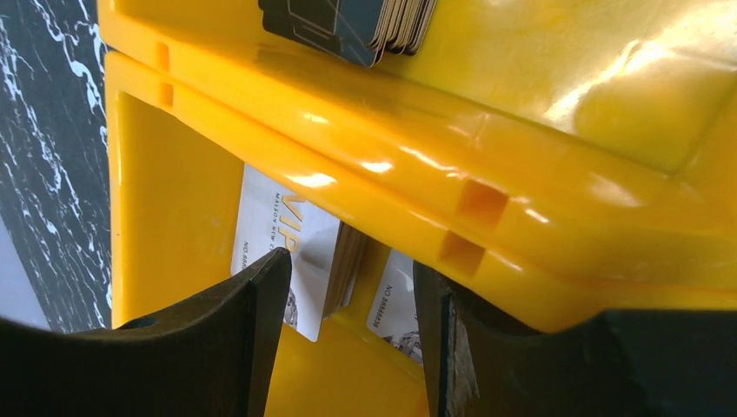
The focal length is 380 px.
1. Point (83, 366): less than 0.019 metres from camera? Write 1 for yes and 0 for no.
0
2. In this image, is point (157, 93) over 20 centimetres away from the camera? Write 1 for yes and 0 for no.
0
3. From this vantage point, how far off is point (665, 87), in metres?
0.101 metres.
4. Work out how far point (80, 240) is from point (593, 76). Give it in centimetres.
45.3 centimetres.
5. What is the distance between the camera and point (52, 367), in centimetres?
4.1 centimetres.
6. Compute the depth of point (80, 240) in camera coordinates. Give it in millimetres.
378 millimetres.
